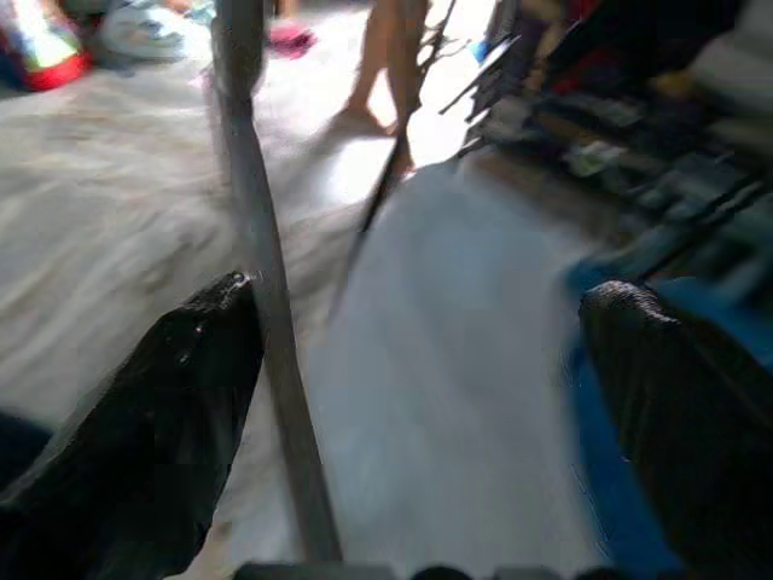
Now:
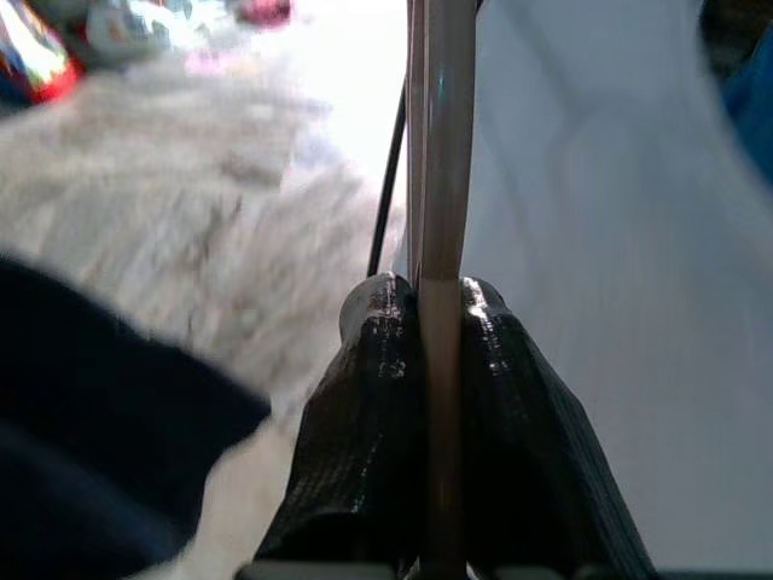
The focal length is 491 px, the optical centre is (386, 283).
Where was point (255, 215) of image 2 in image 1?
[225, 250]
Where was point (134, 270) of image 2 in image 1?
[87, 285]
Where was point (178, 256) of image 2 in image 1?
[137, 278]
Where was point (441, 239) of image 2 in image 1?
moved
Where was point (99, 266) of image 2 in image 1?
[51, 273]
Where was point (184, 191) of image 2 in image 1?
[159, 211]
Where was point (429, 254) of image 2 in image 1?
moved
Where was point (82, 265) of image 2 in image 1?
[33, 268]
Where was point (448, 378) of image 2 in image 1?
on the gripper
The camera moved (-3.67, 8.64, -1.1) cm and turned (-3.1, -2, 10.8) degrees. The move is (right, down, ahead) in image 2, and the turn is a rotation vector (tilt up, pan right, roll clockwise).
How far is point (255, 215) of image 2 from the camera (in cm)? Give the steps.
Match in image 1: (225, 250)
Lens distortion: small
Without the rotation = (225, 250) rotated by (3.1, 2, -10.8) degrees = (237, 253)
Shift in y = 253 - 215 = 38 px
Pixels from centre = 253 - 283 = -30 px
Depth = (focal length * move down - pixels from centre * move ahead) / shift = (491 * 8.64 - (-30) * (-1.1)) / 38 = (4242.24 - 33) / 38 = 4209.24 / 38 = 110.8 cm
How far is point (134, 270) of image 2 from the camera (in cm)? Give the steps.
Match in image 1: (87, 285)
Lens distortion: small
Without the rotation = (87, 285) rotated by (3.1, 2, -10.8) degrees = (113, 312)
Shift in y = 312 - 270 = 42 px
Pixels from centre = 312 - 283 = 29 px
Depth = (focal length * move down - pixels from centre * move ahead) / shift = (491 * 8.64 - 29 * (-1.1)) / 42 = (4242.24 - (-31.9)) / 42 = 4274.14 / 42 = 101.8 cm
